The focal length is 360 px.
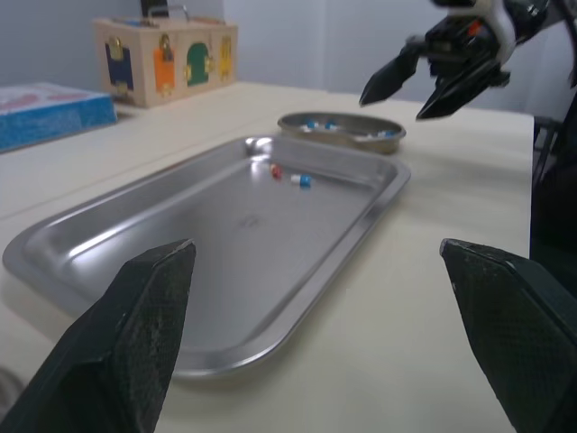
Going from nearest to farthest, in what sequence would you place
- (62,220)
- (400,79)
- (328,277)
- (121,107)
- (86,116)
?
(328,277) < (62,220) < (400,79) < (86,116) < (121,107)

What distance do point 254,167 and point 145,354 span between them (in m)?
0.352

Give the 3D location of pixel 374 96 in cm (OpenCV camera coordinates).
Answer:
(9.1, -13.0, 38.2)

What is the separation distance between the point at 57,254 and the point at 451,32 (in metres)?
0.366

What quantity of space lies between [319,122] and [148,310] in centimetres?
50.6

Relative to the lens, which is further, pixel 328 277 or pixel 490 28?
pixel 490 28

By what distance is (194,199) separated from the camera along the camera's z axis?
0.338m

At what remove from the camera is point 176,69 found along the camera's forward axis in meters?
0.676

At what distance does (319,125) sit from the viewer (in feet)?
1.772

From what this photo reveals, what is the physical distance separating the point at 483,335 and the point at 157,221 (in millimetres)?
273

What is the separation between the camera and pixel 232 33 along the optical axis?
0.798 metres

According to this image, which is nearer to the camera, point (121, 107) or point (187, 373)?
point (187, 373)

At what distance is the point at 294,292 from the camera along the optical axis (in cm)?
22.1

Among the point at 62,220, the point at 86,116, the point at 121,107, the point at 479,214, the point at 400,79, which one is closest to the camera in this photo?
the point at 62,220

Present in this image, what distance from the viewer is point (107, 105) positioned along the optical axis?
0.546m

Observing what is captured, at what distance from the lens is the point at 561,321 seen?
0.197ft

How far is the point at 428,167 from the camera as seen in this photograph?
15.79 inches

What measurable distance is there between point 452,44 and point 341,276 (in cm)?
23.3

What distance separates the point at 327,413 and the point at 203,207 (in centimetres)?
21.6

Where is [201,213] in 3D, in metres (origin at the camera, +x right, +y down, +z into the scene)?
(-0.078, -0.004, 0.314)

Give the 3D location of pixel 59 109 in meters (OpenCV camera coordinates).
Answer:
(-0.324, -0.151, 0.494)

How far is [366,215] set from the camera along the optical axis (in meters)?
0.273

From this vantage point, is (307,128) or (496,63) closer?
(496,63)
